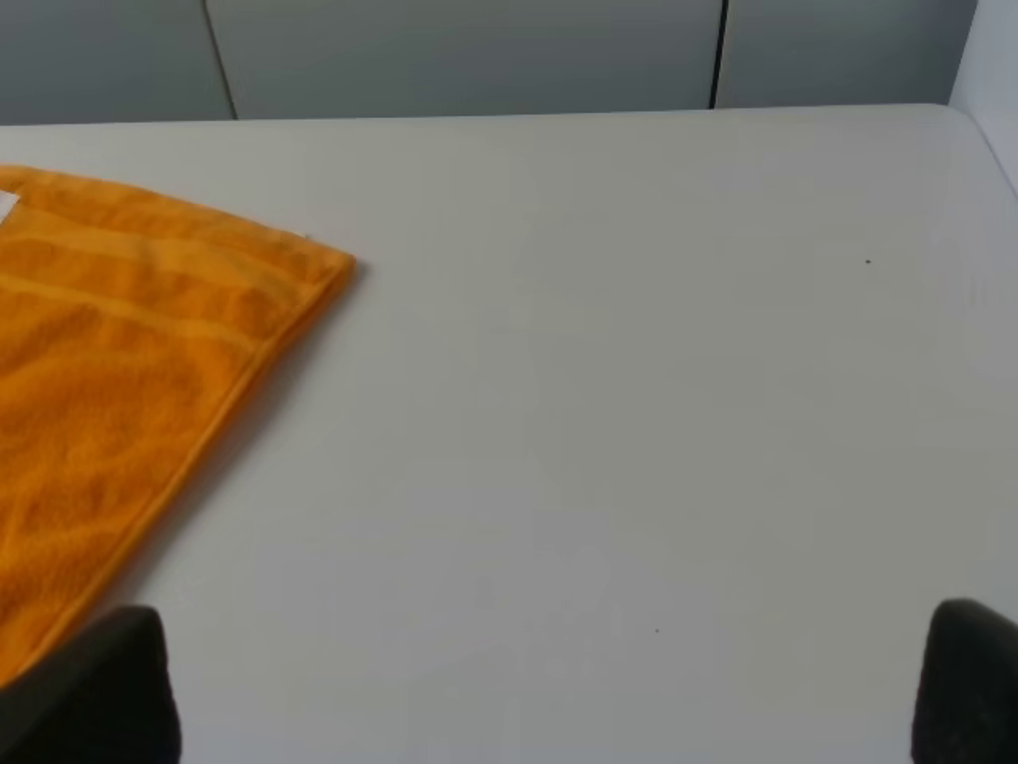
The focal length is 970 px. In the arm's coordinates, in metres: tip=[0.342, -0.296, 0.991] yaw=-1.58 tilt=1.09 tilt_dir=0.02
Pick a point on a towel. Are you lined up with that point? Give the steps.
Towel: pixel (129, 400)
Where the gripper would land if lowered vertically: below the image
Error right in the image ≈ -0.191 m
Error up in the image ≈ 0.246 m
Image right, in the arm's axes = (cos(yaw), sin(yaw)) = (cos(-1.58), sin(-1.58)) = (-0.009, -1.000)
Image up, in the arm's axes = (-sin(yaw), cos(yaw)) = (1.000, -0.009)
Move = error right × image right + error up × image up = -0.191 × (-0.009, -1.000) + 0.246 × (1.000, -0.009) = (0.248, 0.189) m
Target = tip + move = (0.342, -0.296) + (0.248, 0.189) = (0.590, -0.107) m
Distance to move = √(0.248² + 0.189²) = 0.312 m
Lined up (within 0.02 m)? 0.312 ≥ 0.02, so no
